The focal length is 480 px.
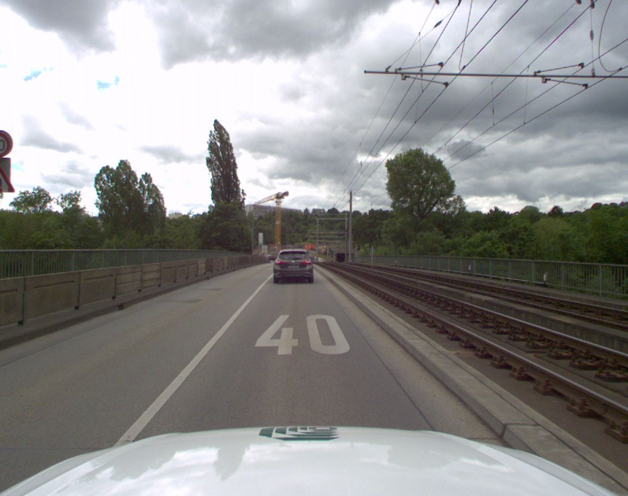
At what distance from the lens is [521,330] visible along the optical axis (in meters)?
9.01

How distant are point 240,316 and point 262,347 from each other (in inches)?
134

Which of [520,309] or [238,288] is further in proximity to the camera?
[238,288]

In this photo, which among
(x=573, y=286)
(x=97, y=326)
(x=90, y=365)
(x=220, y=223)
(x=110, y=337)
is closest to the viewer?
(x=90, y=365)

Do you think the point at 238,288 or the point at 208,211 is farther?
the point at 208,211

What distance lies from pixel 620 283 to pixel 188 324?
12549mm

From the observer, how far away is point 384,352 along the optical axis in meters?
6.80

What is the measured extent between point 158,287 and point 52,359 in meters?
9.92

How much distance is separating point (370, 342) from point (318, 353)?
1.15m

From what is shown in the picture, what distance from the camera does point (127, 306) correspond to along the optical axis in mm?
12154

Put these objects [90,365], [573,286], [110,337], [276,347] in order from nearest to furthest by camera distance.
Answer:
1. [90,365]
2. [276,347]
3. [110,337]
4. [573,286]

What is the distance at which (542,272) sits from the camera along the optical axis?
61.8 feet

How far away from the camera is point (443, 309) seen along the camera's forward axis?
1215cm

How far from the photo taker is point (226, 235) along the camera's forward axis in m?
78.0

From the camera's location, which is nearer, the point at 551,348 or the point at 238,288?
the point at 551,348

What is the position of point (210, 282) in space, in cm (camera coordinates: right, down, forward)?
(-472, 155, 2120)

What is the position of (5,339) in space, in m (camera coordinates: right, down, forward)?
(-4.67, 1.37, 6.98)

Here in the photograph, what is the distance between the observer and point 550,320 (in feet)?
31.2

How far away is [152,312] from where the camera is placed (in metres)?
11.1

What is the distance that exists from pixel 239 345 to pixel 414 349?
260cm

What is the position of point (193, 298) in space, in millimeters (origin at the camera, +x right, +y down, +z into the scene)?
(-3748, 1527, 14467)

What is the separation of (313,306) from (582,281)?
31.6ft

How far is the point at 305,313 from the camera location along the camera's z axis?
1092cm
